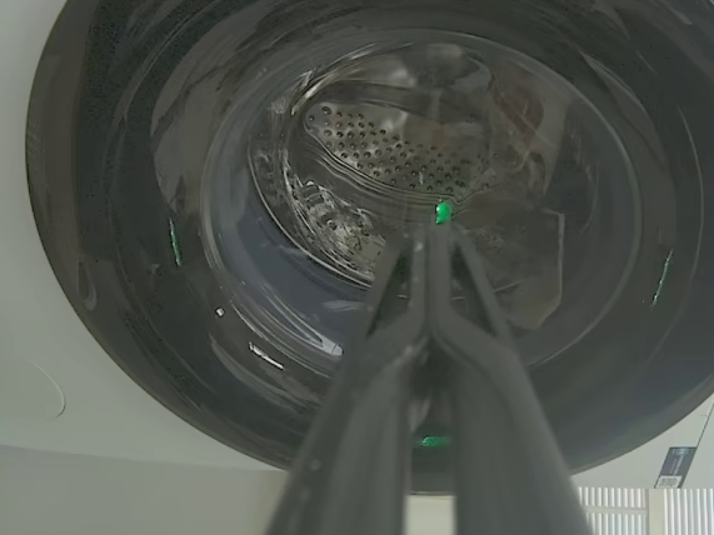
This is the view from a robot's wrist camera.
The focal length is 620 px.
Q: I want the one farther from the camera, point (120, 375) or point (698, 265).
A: point (120, 375)
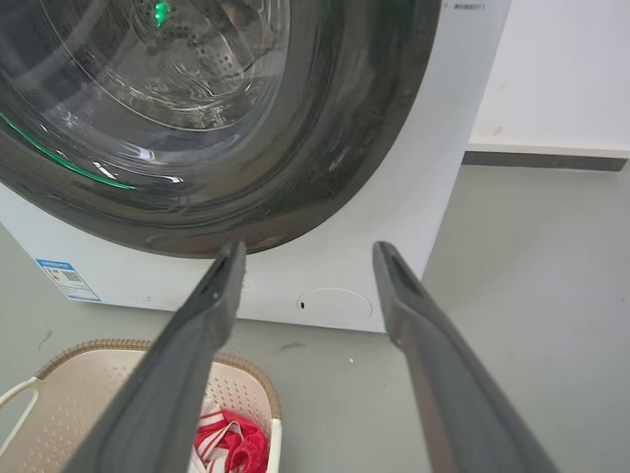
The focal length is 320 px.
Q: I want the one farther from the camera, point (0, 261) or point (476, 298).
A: point (0, 261)
